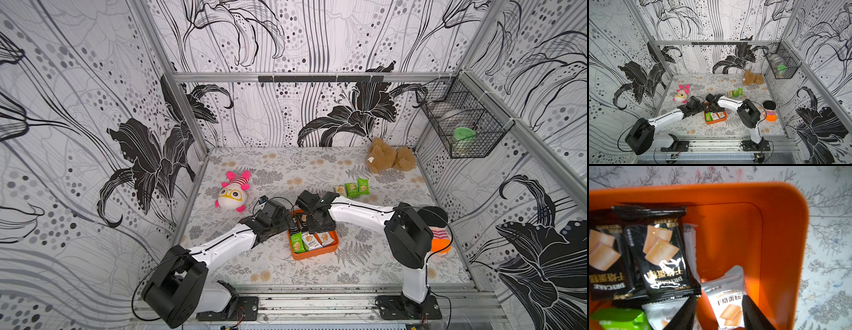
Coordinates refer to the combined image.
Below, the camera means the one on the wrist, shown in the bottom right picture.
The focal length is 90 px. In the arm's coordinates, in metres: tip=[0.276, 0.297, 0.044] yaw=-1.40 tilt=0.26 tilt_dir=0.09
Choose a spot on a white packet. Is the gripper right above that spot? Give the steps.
White packet: pixel (729, 308)
Where the gripper would land: (719, 290)
Error right in the image: about 0.012 m
Error up in the image: about -0.021 m
Image right, in the arm's axes = (cos(yaw), sin(yaw)) = (cos(-1.40), sin(-1.40)) = (0.170, -0.985)
Image up, in the arm's axes = (-sin(yaw), cos(yaw)) = (0.985, 0.170)
Move = error right * image right + error up * image up = 0.012 * (0.170, -0.985) + (-0.021) * (0.985, 0.170) = (-0.019, -0.015) m
Goal = tip + move = (0.276, 0.297) + (-0.019, -0.015) = (0.257, 0.282) m
Length of the move = sqrt((-0.019)^2 + (-0.015)^2) = 0.024 m
Lined up (within 0.02 m)? 0.024 >= 0.02, so no
